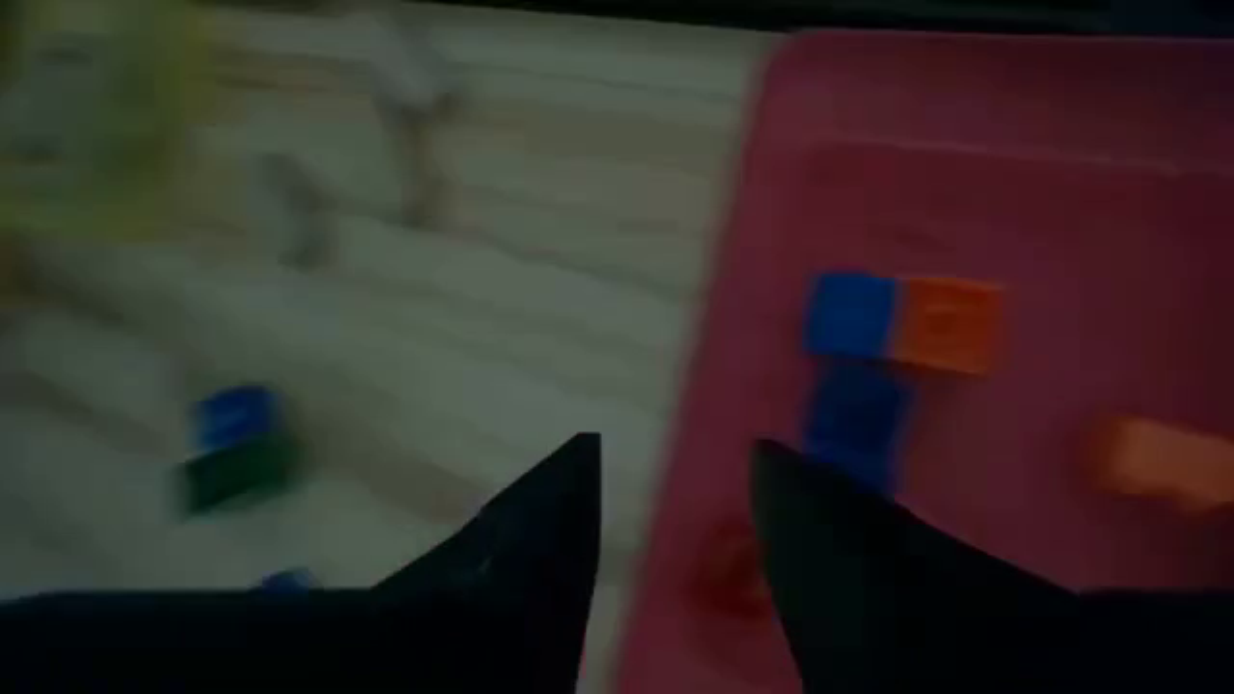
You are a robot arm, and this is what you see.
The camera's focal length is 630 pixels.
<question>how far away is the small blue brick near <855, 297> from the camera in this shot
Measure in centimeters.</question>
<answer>23.9cm, roughly.</answer>
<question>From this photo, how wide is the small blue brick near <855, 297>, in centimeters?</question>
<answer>Roughly 3.0cm.</answer>
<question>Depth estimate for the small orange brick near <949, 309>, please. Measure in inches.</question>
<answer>9.0in or so.</answer>
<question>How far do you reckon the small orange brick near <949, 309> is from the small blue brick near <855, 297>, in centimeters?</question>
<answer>Best guess: 3.3cm.</answer>
